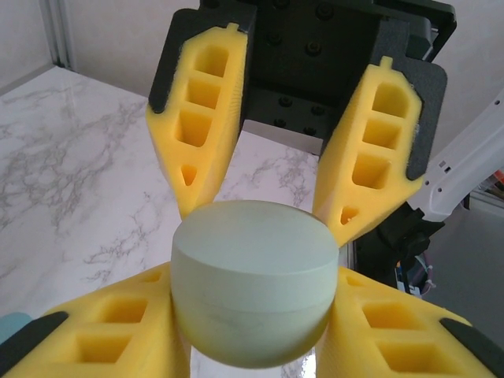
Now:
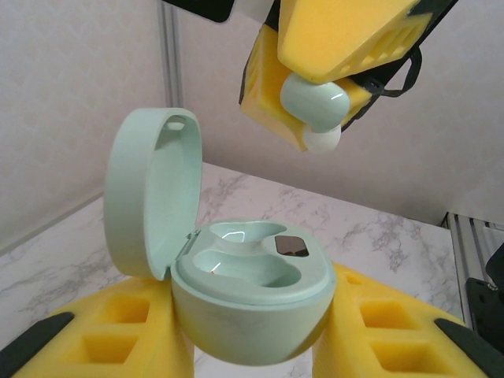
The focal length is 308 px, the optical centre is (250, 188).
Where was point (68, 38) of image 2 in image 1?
out of view
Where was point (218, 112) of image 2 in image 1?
[114, 18]
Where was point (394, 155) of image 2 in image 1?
hidden
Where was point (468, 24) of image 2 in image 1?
out of view
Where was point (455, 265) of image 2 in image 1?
hidden
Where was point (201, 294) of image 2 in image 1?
moved
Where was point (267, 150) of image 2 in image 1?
hidden
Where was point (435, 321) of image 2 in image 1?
on the gripper
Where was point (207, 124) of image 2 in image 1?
[100, 31]
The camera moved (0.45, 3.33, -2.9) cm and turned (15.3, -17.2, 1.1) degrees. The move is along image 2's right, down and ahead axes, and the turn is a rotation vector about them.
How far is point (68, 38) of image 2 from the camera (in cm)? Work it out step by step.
Match in image 1: out of view, so can't triangulate
Depth by eye ≈ 55.0 cm
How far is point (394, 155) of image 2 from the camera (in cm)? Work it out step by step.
Match in image 1: hidden, so can't triangulate
Depth by eye ≈ 68.2 cm
